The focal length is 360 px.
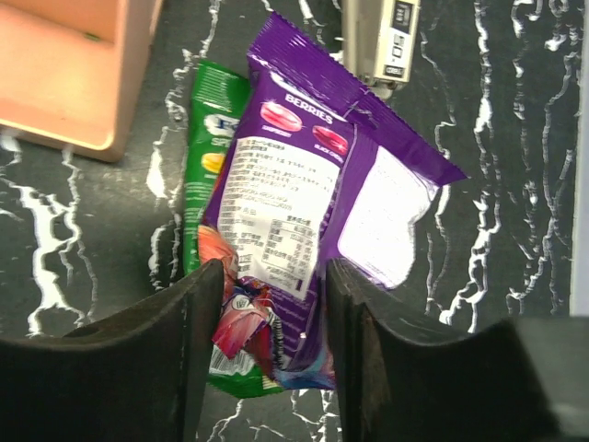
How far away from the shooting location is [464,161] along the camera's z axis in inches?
10.69

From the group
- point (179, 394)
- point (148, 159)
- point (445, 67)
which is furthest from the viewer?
point (445, 67)

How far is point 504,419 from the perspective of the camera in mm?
37

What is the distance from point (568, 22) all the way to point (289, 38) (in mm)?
291

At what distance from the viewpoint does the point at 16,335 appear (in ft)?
0.585

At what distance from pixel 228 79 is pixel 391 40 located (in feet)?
0.312

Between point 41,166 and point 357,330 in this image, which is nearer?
point 357,330

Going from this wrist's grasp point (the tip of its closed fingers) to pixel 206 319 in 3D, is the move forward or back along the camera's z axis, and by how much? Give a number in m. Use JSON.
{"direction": "back", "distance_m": 0.037}

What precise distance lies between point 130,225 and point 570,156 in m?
0.354

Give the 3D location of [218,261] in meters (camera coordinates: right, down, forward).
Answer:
(-0.029, 0.014, 0.138)

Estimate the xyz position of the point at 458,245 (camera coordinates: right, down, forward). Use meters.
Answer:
(0.124, 0.016, 0.272)

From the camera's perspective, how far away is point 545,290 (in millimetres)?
306

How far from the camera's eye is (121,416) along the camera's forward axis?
0.197ft

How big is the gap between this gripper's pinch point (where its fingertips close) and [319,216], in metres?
0.028

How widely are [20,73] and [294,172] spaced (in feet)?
0.464

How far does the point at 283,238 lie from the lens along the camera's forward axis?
15.0cm

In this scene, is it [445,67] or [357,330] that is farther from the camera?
[445,67]

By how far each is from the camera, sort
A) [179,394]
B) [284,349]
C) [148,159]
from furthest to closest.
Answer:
[148,159] > [284,349] > [179,394]

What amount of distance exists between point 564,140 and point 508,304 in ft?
0.493

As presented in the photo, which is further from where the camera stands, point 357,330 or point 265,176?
point 265,176

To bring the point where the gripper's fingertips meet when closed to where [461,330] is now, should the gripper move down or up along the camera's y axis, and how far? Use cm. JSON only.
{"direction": "down", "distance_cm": 6.4}

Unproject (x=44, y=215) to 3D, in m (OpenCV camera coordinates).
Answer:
(-0.127, -0.004, 0.181)

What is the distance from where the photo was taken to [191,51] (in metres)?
0.203

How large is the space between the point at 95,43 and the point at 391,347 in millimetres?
201

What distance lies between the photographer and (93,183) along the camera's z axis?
0.188 metres

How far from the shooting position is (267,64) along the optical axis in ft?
0.538

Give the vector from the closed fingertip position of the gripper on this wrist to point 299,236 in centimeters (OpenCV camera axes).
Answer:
(1.0, -1.2, 0.3)
